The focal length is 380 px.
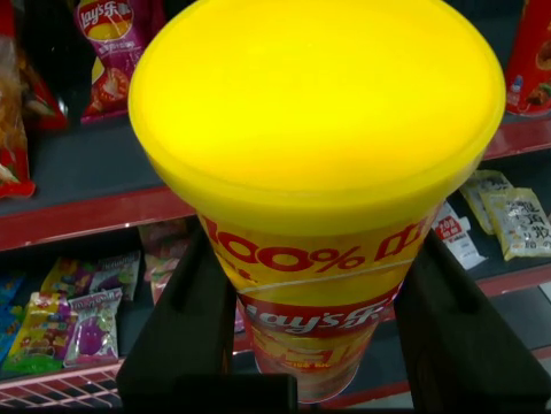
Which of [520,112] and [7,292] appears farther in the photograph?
[7,292]

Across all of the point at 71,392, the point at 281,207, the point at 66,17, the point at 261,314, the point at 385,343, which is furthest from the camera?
the point at 385,343

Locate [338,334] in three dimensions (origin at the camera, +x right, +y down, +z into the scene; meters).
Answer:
(0.016, 0.032, 0.093)

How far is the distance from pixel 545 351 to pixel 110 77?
1.305 meters

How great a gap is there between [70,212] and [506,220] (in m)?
0.856

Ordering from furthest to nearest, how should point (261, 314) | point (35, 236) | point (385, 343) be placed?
point (385, 343) > point (35, 236) > point (261, 314)

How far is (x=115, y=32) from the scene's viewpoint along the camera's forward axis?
492 mm

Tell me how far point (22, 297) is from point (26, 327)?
9.3 centimetres

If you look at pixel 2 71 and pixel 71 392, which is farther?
pixel 71 392

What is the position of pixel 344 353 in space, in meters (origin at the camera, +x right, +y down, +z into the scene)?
(0.021, 0.043, 0.108)

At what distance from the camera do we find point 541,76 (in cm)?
42.0

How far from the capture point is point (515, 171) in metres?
0.926

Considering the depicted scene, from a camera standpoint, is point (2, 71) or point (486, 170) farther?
point (486, 170)

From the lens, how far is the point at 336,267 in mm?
67

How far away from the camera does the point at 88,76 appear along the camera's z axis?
596 mm

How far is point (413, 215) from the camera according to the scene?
0.058 m

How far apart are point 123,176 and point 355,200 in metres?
0.433

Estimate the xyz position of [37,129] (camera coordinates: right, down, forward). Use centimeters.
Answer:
(-34.0, -11.1, 54.2)

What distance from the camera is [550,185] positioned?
0.884 meters

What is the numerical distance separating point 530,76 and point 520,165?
61.2 centimetres

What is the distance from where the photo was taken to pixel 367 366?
3.369 feet

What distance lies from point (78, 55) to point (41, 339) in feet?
1.776

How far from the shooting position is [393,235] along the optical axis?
0.203ft
